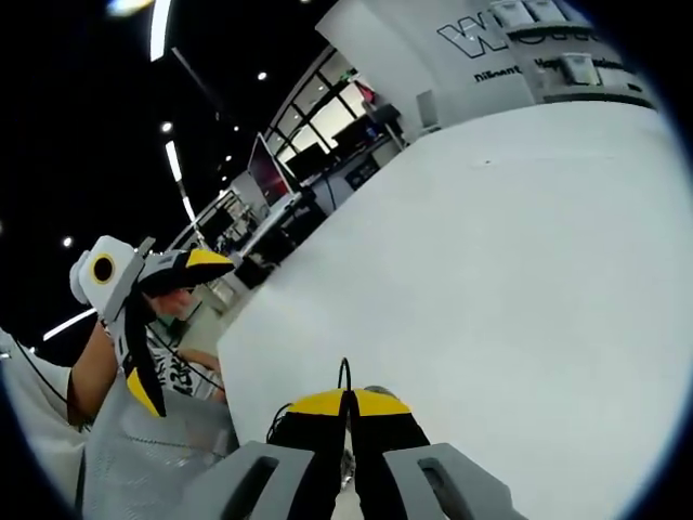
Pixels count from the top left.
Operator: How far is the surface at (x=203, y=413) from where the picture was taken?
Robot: Depth: 23.8 cm.
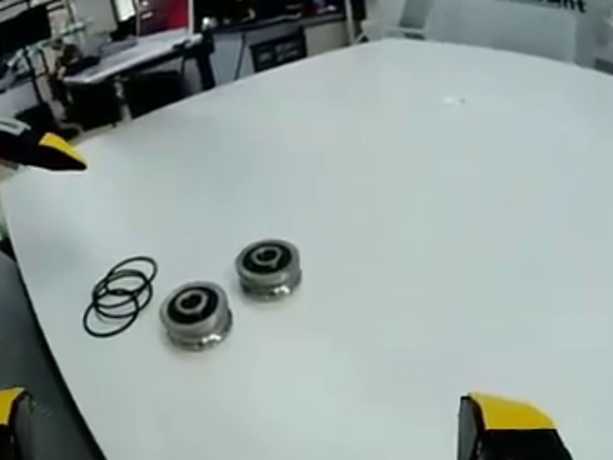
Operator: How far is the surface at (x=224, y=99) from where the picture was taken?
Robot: Depth: 66.5 cm.
